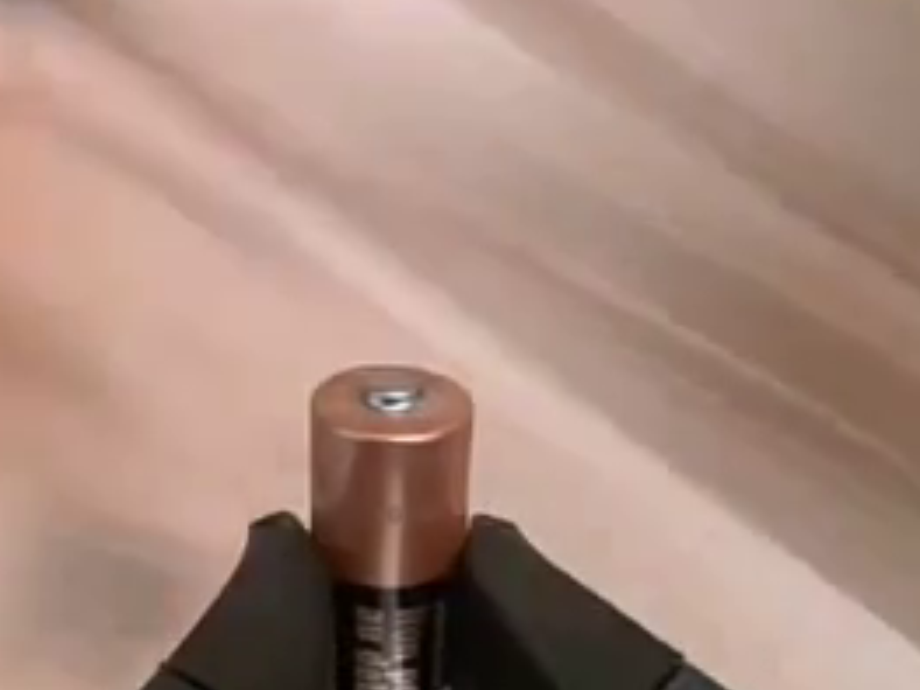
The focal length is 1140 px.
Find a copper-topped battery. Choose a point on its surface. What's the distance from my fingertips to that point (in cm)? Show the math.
Where the fingertips would meet: at (408, 568), depth ~ 10.9 cm
Copper-topped battery: at (386, 460), depth ~ 9.2 cm
Forward = object depth - fingertip depth = 9.2 - 10.9 = -1.7 cm
Right of the fingertips ~ -0.3 cm
Down from the fingertips ~ -1.2 cm
Distance = sqrt(forward**2 + right**2 + down**2) = sqrt((-1.7)**2 + (-0.3)**2 + (-1.2)**2) = 2.1 cm
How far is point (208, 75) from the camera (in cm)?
22.5
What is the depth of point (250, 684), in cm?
7.1
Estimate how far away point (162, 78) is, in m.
0.230
